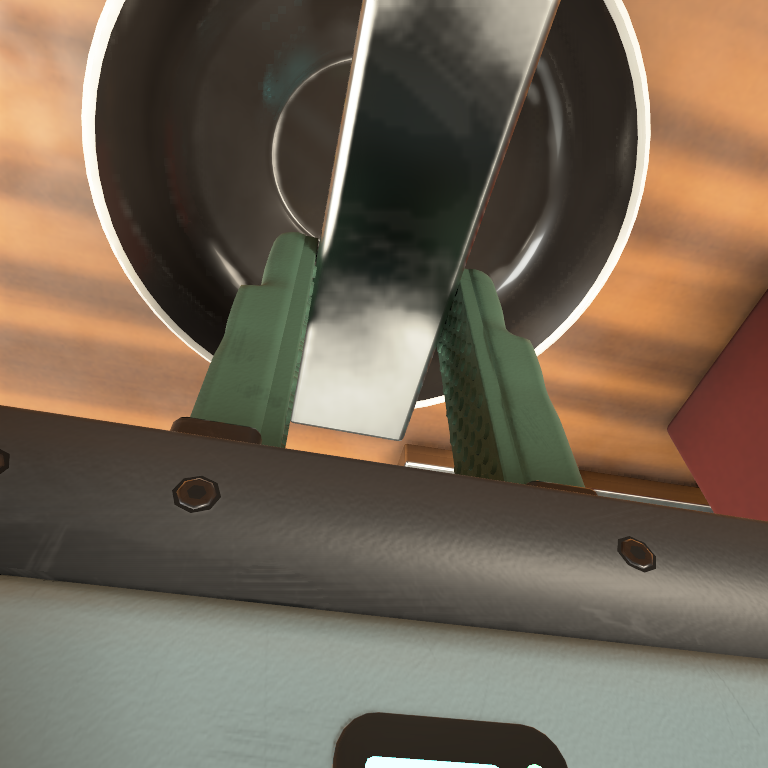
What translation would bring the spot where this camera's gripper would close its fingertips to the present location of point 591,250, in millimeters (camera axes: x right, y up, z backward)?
(77, 22, -57)

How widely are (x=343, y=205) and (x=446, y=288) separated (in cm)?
3.2

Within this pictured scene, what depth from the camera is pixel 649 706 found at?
5.2cm

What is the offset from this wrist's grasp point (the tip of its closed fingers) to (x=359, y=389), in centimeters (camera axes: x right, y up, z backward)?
(-0.6, -2.8, -0.7)

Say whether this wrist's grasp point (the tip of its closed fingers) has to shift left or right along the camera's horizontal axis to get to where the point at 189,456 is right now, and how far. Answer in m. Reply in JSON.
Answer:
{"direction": "left", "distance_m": 0.020}

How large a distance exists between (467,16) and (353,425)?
104 mm

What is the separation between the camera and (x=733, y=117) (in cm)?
21.9

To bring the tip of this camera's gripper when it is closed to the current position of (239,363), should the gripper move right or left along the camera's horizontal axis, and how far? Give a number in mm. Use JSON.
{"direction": "left", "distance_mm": 23}

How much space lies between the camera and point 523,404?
0.10m

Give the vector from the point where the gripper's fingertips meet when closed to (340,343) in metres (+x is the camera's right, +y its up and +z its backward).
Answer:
(-0.010, -0.016, 0.003)

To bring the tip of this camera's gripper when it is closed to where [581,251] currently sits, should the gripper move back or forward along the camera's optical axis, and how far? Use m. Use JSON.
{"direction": "forward", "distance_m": 0.061}

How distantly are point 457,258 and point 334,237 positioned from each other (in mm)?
29

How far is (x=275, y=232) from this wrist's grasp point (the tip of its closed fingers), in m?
0.10

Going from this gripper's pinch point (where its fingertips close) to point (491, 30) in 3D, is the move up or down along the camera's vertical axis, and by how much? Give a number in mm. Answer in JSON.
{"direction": "up", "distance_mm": 39}

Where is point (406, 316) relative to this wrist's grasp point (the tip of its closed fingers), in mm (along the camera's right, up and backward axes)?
(7, -9, 8)

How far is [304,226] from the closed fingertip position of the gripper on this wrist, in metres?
0.10

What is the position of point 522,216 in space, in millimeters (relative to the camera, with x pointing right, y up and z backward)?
(55, 67, -226)

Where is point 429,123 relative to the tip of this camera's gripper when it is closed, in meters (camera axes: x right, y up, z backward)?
(0.010, 0.026, 0.036)

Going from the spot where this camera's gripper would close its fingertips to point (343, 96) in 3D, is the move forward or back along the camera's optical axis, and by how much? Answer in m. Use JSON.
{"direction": "forward", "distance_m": 0.056}

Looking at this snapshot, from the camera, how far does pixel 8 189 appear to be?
0.763ft
